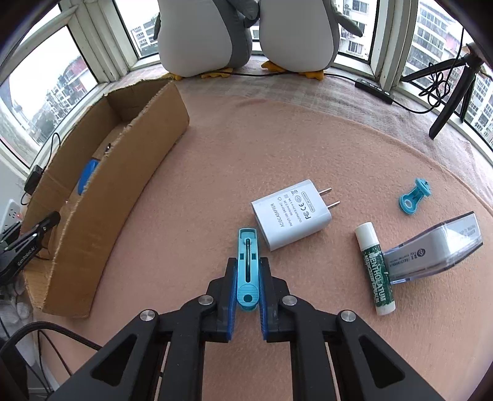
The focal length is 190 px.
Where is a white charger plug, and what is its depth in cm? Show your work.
Pixel: (290, 215)
Edge pixels: (288, 187), (308, 235)
Apparent size = √((308 - 288)² + (235 - 187)²) = 52 px
True size ≈ 3.6 cm
Distance from the camera = focal length · true size / apparent size = 190 · 3.6 / 52 = 13.2 cm
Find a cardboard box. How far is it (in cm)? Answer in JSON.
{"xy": [141, 133], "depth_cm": 13.7}
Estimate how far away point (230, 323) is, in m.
0.069
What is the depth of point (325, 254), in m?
0.131
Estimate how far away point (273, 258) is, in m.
0.135
